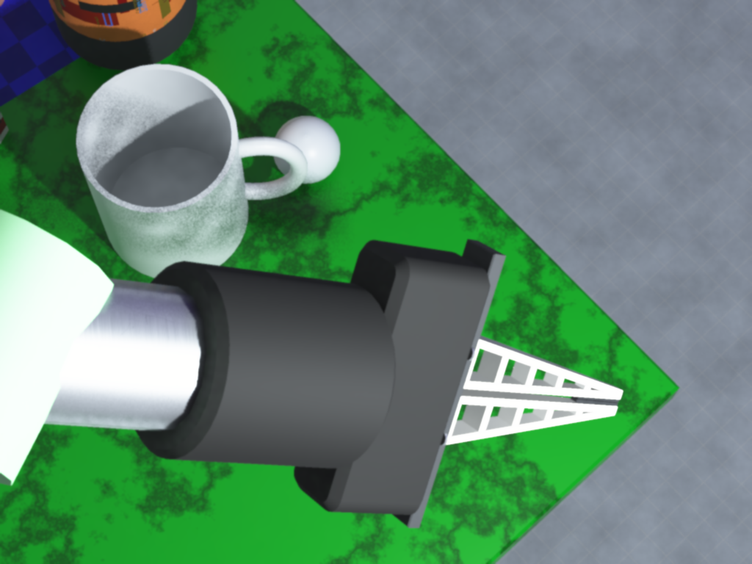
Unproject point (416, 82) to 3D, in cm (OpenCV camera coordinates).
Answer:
(4.6, -23.0, 202.3)

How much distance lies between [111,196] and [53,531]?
198 mm

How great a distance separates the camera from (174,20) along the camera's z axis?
104.4 centimetres

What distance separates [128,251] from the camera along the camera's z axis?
3.289 ft

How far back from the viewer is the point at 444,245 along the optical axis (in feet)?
3.42

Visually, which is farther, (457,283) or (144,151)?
(144,151)

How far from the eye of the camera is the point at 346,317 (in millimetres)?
596

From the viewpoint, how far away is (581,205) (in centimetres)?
198.0

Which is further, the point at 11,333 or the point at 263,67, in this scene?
the point at 263,67

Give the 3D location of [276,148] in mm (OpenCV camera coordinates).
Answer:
(-54, -73, 955)

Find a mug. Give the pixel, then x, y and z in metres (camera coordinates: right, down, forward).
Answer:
[170, 162], at (-0.123, -0.071, 1.050)

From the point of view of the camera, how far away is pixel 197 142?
103.9 centimetres

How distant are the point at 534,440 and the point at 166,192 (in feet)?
0.86

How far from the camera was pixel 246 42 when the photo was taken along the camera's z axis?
3.543ft

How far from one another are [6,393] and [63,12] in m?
0.54

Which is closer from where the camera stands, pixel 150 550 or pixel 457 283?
pixel 457 283

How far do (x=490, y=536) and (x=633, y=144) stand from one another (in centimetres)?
108.4

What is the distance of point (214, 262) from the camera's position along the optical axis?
3.360 feet
